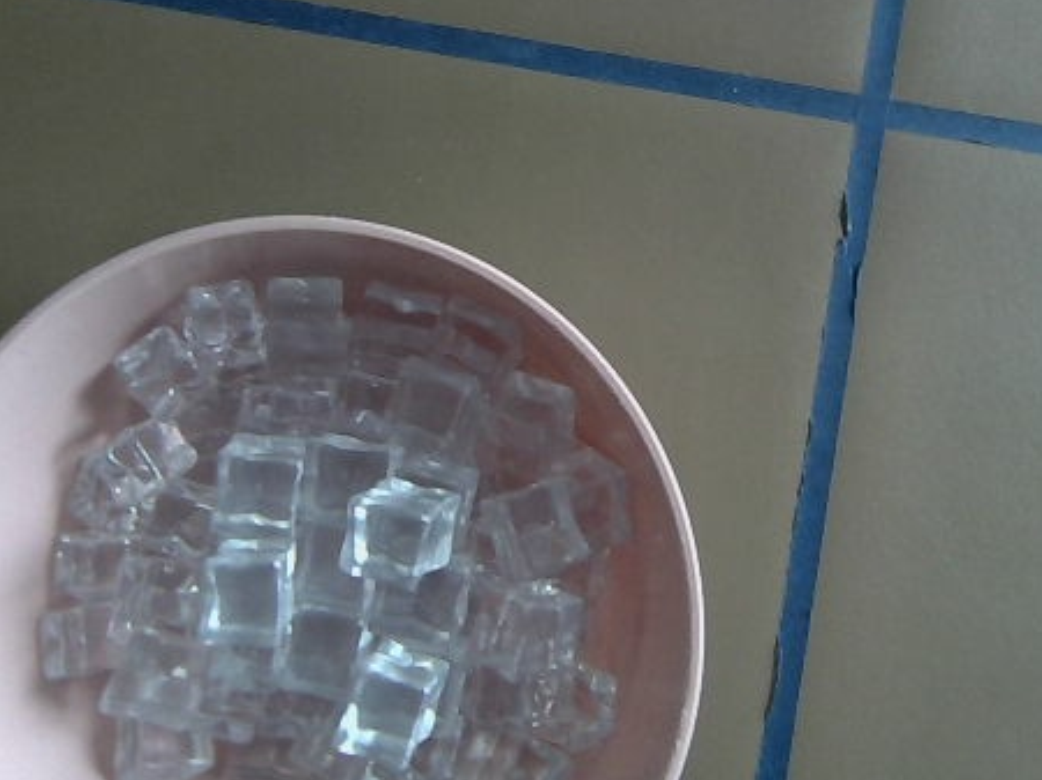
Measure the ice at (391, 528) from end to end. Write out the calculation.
Physical size: about 3.0 cm
Edge pixels: (350, 520), (452, 540)
Size in the image = sqrt((452 - 350)^2 + (540 - 520)^2) = 104 px
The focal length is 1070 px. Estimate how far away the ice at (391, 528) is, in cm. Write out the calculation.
Depth = focal length * physical size / size in the image = 1070 * 3.0 / 104 = 30.9 cm
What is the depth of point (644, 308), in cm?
36.5
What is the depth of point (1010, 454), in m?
0.365
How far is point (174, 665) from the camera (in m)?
0.307
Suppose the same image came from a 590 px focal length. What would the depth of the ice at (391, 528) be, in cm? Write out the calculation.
Depth = focal length * physical size / size in the image = 590 * 3.0 / 104 = 17.0 cm
